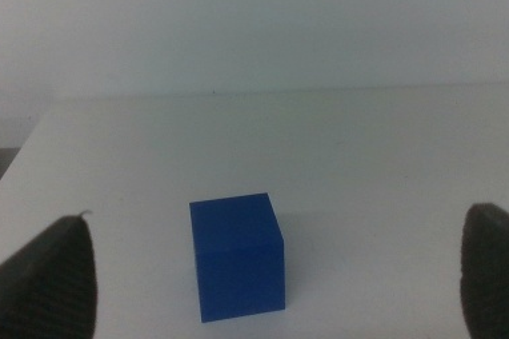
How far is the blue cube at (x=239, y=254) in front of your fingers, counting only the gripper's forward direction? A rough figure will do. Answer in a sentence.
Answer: Depth-wise, along the approach, the blue cube at (x=239, y=254) lies in front of the fingers by 0.18 meters.
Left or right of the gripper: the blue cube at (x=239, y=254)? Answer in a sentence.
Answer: With respect to the fingers, the blue cube at (x=239, y=254) is located on the left.
